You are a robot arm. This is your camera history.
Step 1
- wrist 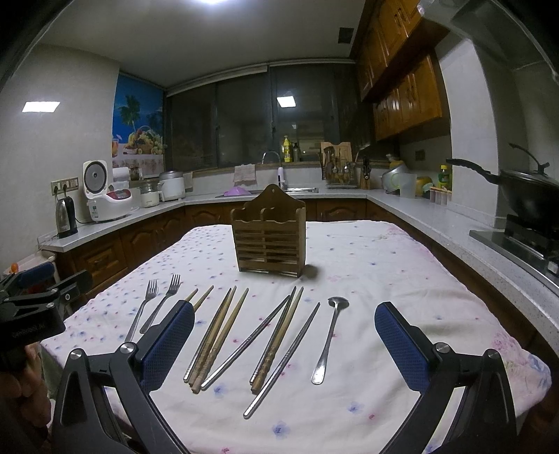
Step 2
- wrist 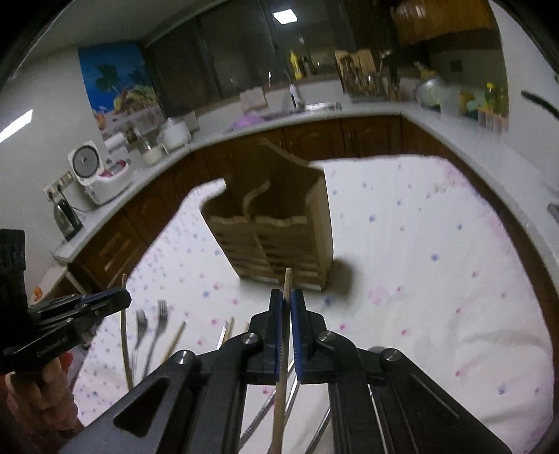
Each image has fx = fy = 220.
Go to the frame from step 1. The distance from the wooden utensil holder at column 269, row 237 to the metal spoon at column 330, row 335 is 23.1 centimeters.
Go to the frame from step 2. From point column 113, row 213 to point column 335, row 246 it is 105.8 centimeters.
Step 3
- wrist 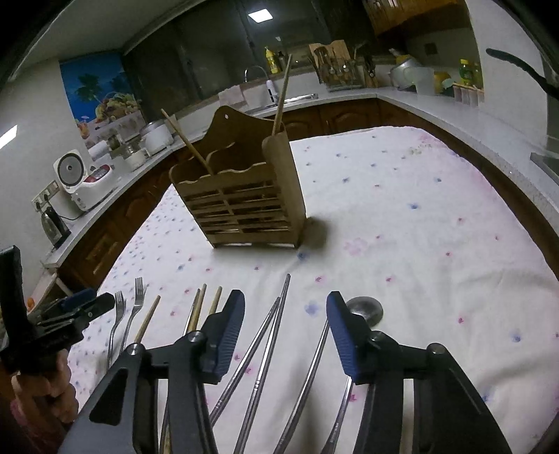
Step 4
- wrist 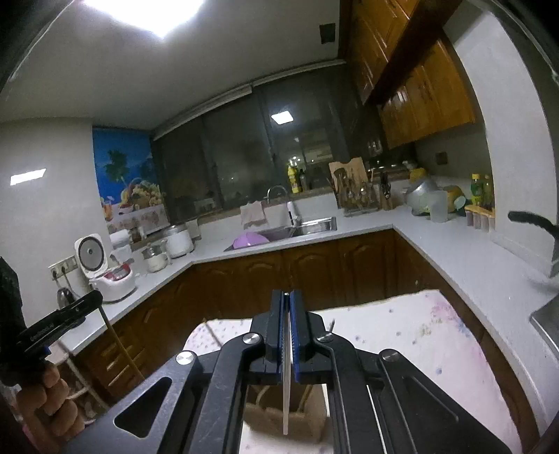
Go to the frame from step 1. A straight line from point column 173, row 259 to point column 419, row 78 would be 144.2 centimeters long.
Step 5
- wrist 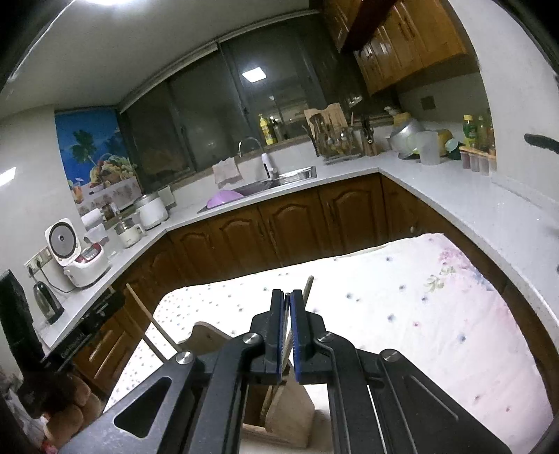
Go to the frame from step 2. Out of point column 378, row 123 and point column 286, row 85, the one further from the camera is point column 286, row 85.
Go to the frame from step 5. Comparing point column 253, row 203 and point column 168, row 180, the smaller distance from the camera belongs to point column 253, row 203.
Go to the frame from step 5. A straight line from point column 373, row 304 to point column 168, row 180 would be 219.4 centimeters long.
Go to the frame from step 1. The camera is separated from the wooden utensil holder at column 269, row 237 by 42.9 centimeters.
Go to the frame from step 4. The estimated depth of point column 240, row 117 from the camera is 185.8 centimeters.
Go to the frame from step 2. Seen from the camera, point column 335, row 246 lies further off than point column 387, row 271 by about 6.4 centimeters.
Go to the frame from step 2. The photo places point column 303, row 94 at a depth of 140.8 centimeters.
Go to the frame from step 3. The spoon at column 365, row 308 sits 18.0 centimeters from the camera.
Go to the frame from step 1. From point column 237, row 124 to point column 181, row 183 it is 89.0 centimeters.
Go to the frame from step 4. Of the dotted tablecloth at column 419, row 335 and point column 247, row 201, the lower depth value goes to the dotted tablecloth at column 419, row 335.
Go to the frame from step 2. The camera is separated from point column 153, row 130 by 167.7 centimeters.
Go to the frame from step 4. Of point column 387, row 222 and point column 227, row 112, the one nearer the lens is point column 387, row 222.
